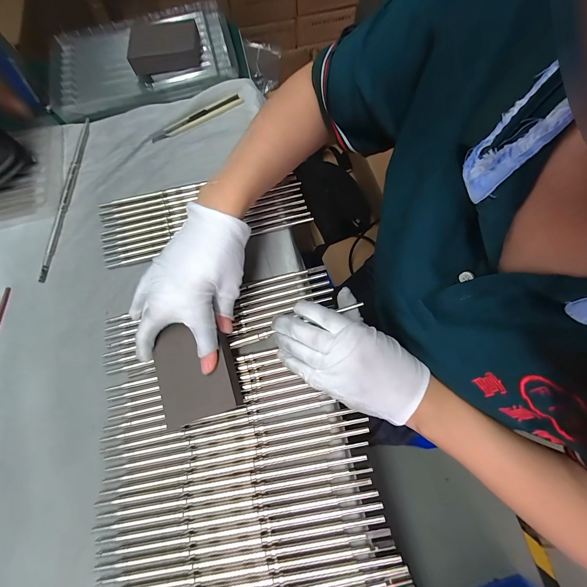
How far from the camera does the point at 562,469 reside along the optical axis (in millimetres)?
217

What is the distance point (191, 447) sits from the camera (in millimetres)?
284

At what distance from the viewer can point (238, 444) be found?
0.927 feet

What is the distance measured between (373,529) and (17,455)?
359mm

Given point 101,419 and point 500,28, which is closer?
point 500,28

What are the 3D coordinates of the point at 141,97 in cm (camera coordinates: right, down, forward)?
(-23.5, -30.3, 43.8)

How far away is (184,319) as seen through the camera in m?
0.261

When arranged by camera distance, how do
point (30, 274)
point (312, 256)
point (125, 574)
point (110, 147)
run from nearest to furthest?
point (125, 574) < point (30, 274) < point (110, 147) < point (312, 256)

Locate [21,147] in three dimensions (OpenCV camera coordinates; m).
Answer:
(-0.393, -0.211, 0.411)

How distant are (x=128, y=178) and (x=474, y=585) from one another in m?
1.313

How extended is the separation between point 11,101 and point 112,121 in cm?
14.2

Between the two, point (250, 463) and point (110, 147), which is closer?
point (250, 463)

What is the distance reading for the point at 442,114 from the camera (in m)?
0.201

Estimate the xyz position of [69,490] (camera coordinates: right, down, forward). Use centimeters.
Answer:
(-22.0, 19.4, 27.9)

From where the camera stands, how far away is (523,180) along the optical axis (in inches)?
6.54

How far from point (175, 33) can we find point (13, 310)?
458 mm

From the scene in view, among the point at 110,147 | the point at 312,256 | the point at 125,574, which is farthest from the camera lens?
the point at 312,256

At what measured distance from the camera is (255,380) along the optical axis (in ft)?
0.991

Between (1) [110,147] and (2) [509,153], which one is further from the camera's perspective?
(1) [110,147]

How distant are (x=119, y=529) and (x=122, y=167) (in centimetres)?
43.0

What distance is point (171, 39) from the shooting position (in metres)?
0.429

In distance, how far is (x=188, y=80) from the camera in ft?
1.424

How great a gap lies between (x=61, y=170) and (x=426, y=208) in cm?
49.1
